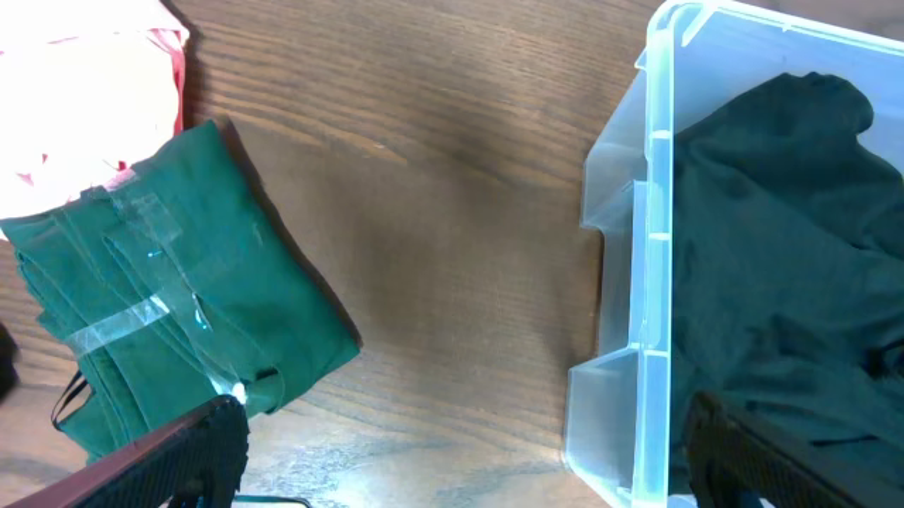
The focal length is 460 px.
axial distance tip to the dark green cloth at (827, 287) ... 0.126 meters.
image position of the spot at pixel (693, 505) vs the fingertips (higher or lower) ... Lower.
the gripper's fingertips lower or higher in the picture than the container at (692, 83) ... Lower.
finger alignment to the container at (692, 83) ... Right 0.138 meters and up 0.045 meters.
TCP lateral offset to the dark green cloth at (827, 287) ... Right 0.186 meters.
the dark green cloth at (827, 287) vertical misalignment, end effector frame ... Down 0.042 meters.
